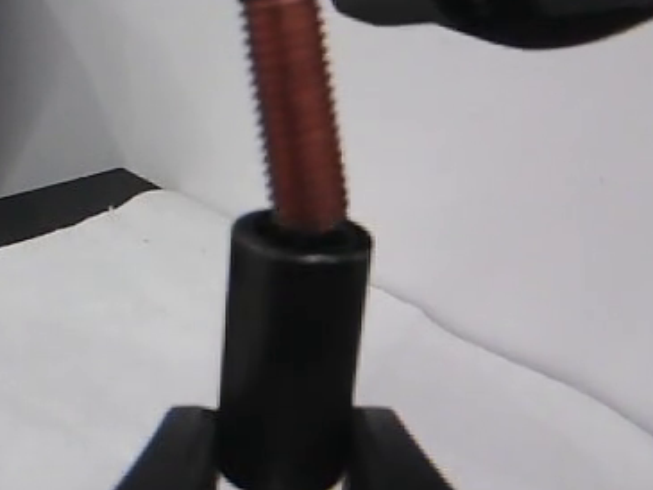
What is the depth value of the upright sleeve at pixel (x=297, y=354)? Answer: 10.4 cm
Who is nearer to the camera, pixel (x=188, y=36) or pixel (x=412, y=464)? Answer: pixel (x=412, y=464)
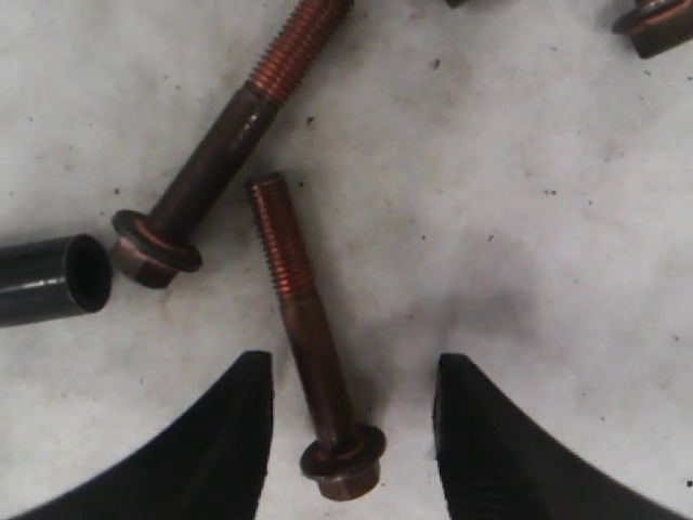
What is the depth value of the black sleeve at pixel (x=50, y=280)? Answer: 11.2 cm
Who is nearer to the camera, pixel (x=134, y=486) or pixel (x=148, y=125)? Answer: pixel (x=134, y=486)
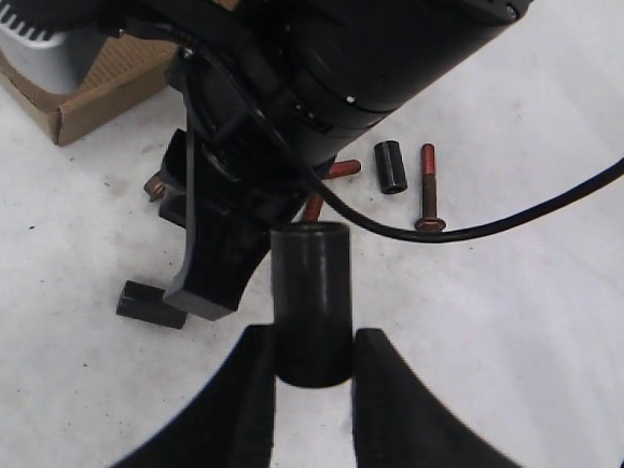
What is the depth value of the black sleeve at pixel (x=312, y=299)? Answer: 11.4 cm
Who is nearer to the camera, pixel (x=316, y=33) or pixel (x=390, y=210)? Answer: pixel (x=316, y=33)
